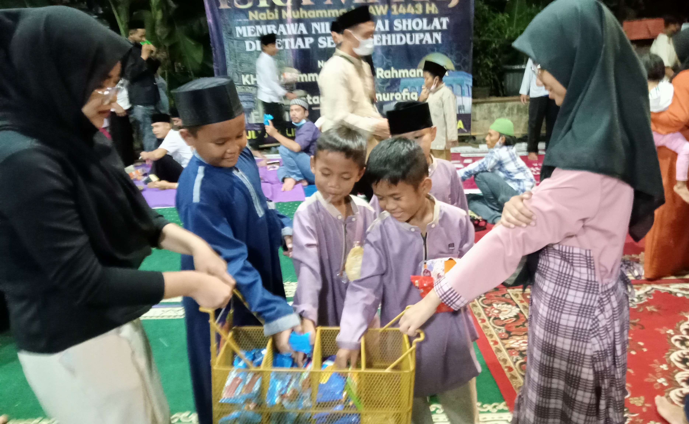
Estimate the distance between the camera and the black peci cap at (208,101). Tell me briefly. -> It's 4.8 feet away.
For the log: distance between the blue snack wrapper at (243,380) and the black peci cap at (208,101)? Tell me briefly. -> 2.2 feet
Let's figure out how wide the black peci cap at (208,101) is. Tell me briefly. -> About 0.5 feet across.
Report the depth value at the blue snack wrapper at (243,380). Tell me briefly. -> It's roughly 4.1 feet from the lens.
